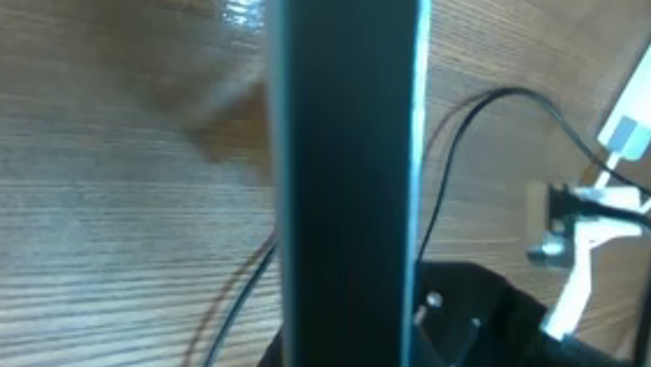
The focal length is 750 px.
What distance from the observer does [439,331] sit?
31.0 centimetres

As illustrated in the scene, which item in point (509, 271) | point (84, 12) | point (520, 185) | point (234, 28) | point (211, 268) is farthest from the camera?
point (509, 271)

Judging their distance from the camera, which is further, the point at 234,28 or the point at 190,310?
the point at 190,310

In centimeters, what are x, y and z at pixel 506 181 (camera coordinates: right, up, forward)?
(13.0, 0.2, 53.4)

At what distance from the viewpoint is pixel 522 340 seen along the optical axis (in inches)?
12.48

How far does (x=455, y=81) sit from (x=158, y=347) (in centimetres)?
21.4

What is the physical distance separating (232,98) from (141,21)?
0.061 m

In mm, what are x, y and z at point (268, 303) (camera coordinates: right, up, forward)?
(-31, -65, 428)

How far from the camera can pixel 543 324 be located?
32.5cm

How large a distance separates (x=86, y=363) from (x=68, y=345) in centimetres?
1.9

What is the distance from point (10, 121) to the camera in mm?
266

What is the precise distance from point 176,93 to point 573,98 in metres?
0.333

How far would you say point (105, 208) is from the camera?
0.315m

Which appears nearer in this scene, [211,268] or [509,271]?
[211,268]

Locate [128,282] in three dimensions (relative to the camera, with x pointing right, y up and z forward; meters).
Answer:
(-0.088, -0.044, 0.348)

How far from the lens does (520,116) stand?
0.497 meters

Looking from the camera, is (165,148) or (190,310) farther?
(190,310)

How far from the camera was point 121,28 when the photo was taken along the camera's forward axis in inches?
10.71

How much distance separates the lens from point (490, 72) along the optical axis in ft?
1.459

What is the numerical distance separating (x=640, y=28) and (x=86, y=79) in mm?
429

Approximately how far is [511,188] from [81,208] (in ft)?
1.082

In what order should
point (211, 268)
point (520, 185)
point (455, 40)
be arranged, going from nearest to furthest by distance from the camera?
point (211, 268)
point (455, 40)
point (520, 185)

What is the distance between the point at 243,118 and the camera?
33.6 centimetres
